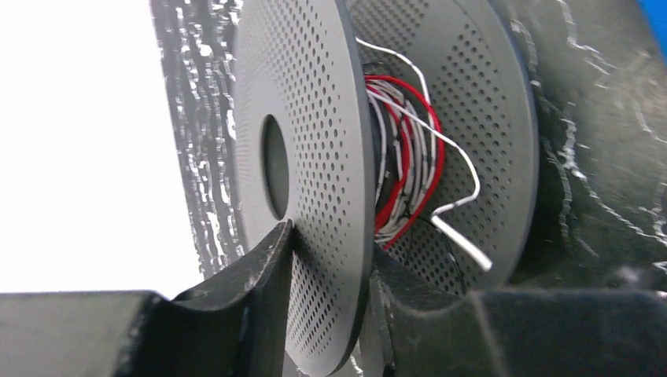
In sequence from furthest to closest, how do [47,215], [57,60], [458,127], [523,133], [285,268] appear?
1. [57,60]
2. [47,215]
3. [458,127]
4. [523,133]
5. [285,268]

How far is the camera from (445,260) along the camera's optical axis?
0.628ft

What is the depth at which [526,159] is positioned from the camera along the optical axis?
0.497ft

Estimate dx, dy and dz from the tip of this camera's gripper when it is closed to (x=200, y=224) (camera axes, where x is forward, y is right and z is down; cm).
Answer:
(35.6, -18.7, 3.1)

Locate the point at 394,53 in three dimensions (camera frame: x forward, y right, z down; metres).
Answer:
(0.210, 0.042, -0.086)

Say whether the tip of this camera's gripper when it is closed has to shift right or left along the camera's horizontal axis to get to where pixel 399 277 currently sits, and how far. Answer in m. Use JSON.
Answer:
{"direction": "right", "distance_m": 0.021}

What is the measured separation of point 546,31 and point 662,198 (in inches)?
3.36

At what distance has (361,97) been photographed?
0.090m

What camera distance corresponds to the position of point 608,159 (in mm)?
141

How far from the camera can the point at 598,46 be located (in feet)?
0.462

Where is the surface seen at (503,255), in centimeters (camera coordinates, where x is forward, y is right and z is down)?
(16.1, 8.4, 3.0)

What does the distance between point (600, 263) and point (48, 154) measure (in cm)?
62.6

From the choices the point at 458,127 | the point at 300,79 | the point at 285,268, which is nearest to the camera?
the point at 285,268

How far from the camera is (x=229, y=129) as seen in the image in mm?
405

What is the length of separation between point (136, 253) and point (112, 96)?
0.858ft

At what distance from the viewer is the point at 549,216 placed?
0.160 metres

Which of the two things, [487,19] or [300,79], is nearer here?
[300,79]

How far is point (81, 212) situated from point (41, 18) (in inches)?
12.32

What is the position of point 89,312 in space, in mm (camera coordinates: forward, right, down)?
(33, -23, 12)

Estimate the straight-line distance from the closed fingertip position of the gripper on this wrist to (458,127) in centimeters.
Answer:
9.5

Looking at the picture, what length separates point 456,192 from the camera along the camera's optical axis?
18.5cm

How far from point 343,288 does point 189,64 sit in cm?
48.4

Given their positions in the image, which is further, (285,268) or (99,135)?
(99,135)

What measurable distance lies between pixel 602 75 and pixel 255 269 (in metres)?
0.159

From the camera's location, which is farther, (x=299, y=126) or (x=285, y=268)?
(x=299, y=126)

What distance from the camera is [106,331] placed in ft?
0.104

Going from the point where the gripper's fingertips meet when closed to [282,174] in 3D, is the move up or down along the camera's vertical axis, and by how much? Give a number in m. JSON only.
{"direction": "up", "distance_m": 0.026}
